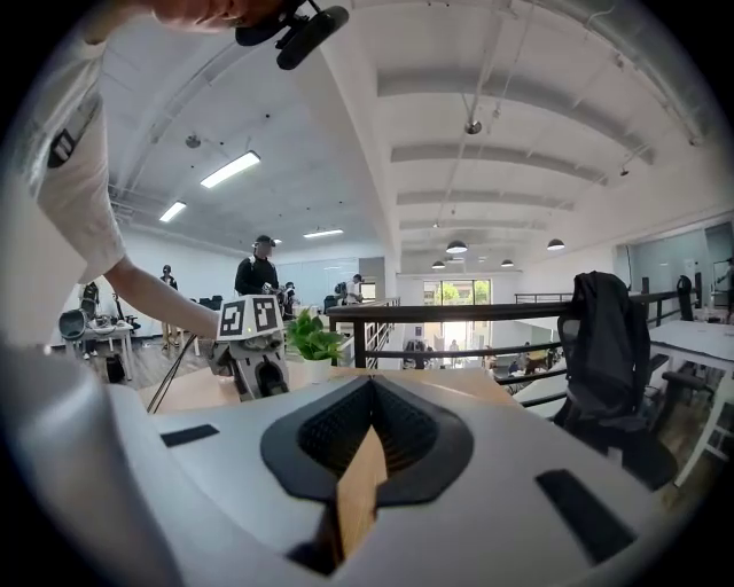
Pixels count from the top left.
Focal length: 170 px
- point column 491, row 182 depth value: 333.4 centimetres
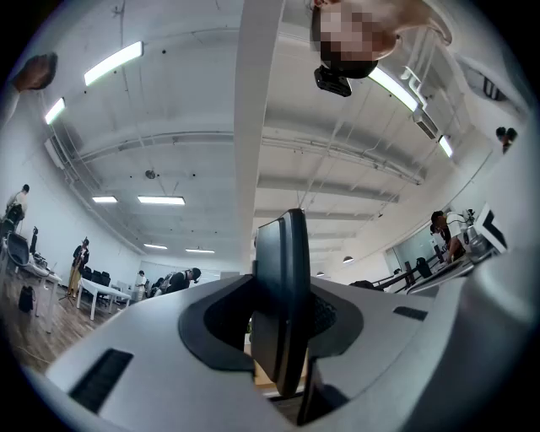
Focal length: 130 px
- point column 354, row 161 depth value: 250.5 centimetres
